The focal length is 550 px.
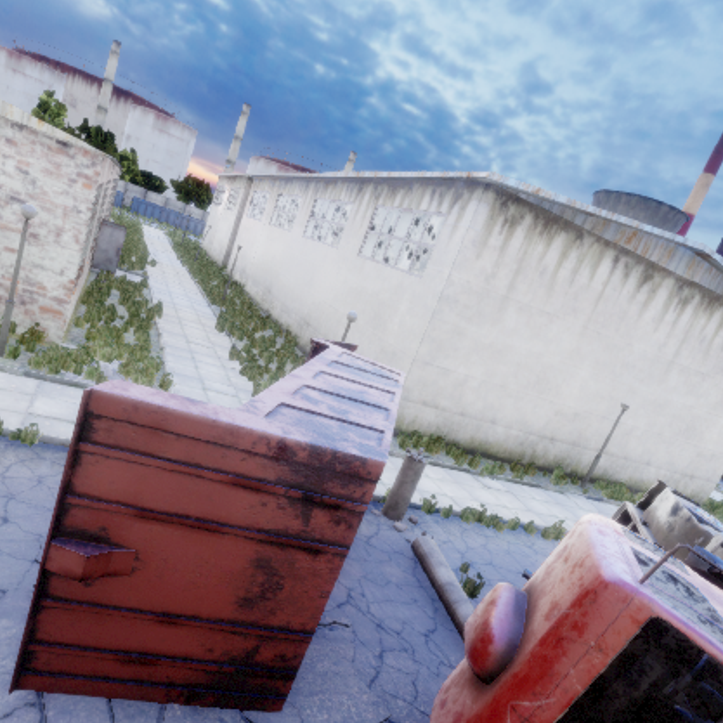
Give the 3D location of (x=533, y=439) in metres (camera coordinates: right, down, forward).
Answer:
(6.04, 2.85, 20.16)

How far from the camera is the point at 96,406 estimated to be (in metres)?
4.23

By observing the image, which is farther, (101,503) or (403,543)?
(403,543)

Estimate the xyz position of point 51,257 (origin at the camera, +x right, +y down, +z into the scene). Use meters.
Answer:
(-7.93, -2.63, 13.77)

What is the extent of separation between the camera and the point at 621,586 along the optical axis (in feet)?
13.8

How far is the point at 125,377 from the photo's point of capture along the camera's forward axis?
13541mm

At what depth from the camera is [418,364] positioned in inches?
686

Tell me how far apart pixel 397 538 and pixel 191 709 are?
618 centimetres

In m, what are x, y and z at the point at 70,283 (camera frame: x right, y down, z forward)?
(-7.63, -2.01, 14.11)

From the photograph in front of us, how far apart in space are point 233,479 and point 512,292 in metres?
14.7

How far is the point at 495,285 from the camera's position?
1760 cm

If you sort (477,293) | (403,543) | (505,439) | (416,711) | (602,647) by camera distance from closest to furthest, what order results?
(602,647), (416,711), (403,543), (477,293), (505,439)

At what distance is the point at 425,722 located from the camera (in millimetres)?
6447

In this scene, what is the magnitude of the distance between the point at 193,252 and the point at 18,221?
40.9m

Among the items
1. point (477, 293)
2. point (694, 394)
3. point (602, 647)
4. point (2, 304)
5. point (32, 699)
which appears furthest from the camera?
point (694, 394)

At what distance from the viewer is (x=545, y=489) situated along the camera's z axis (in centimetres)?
1859

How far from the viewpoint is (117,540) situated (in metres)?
4.60

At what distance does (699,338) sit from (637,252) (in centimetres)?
496

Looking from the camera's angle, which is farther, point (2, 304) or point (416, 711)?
point (2, 304)

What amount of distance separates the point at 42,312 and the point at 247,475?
12.0 m

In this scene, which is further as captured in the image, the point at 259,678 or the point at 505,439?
the point at 505,439

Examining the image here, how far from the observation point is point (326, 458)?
16.2 feet

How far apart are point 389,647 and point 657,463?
63.1 feet
